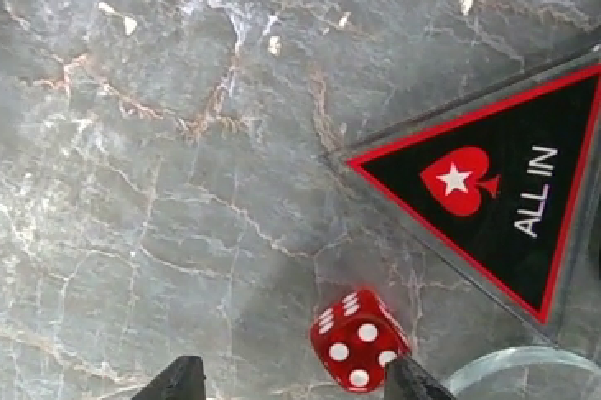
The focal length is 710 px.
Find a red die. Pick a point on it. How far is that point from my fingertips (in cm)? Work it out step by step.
Where the fingertips would meet: at (293, 368), depth ~ 15.0 cm
Red die: at (359, 339), depth ~ 16.2 cm
Forward = object depth - fingertip depth = 16.2 - 15.0 = 1.2 cm
Right of the fingertips ~ 1.5 cm
Down from the fingertips ~ -0.5 cm
Total distance = sqrt(forward**2 + right**2 + down**2) = sqrt(1.2**2 + 1.5**2 + (-0.5)**2) = 2.0 cm
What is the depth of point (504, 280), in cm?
16.1
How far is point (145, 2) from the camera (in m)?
0.152
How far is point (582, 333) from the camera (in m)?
0.169
